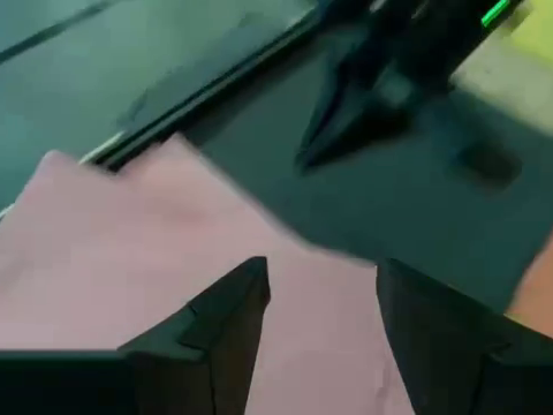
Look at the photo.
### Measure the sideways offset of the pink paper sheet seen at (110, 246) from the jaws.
6.1 in to the left

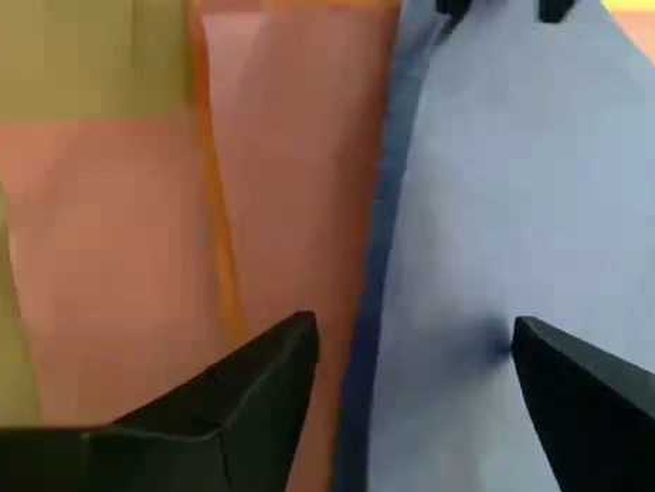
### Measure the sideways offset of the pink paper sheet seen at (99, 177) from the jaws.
2.8 in to the left

